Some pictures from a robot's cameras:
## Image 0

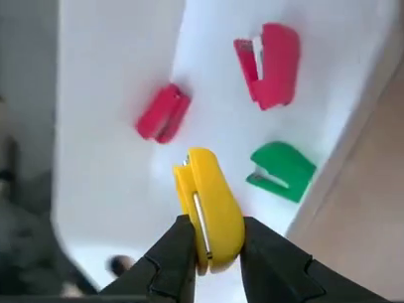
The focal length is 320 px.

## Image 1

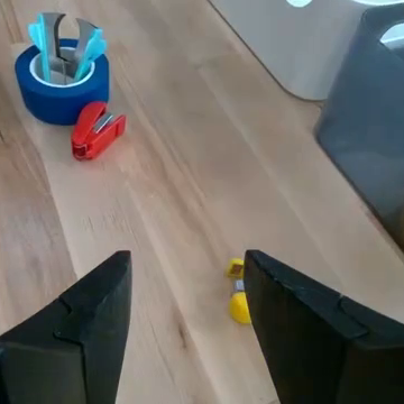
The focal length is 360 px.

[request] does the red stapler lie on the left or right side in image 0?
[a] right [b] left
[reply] [a]
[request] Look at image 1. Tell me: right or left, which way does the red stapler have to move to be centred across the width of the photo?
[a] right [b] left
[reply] [a]
